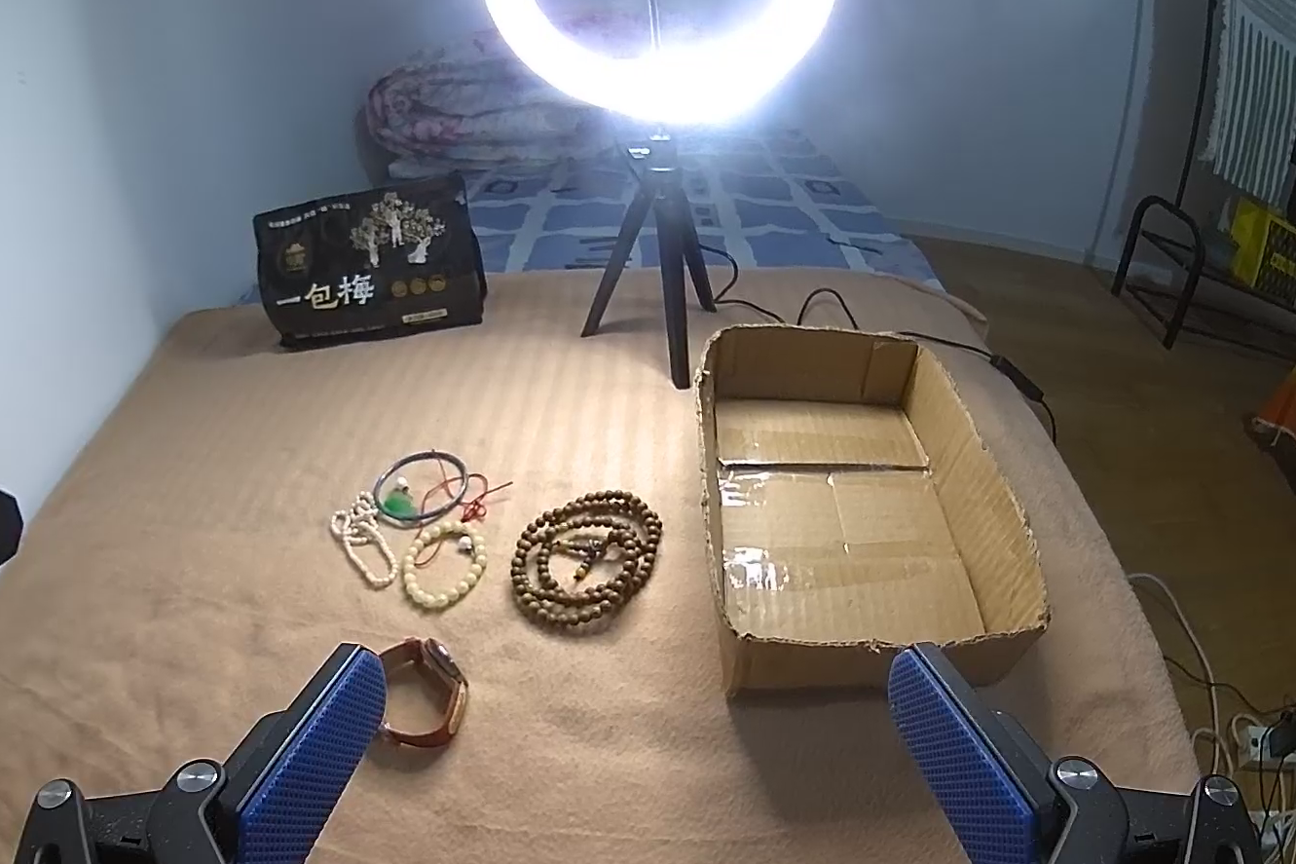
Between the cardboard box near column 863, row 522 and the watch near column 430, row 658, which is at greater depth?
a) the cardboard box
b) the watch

a

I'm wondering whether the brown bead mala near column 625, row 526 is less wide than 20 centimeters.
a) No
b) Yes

b

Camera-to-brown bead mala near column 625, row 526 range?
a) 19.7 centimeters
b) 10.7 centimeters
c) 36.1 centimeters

c

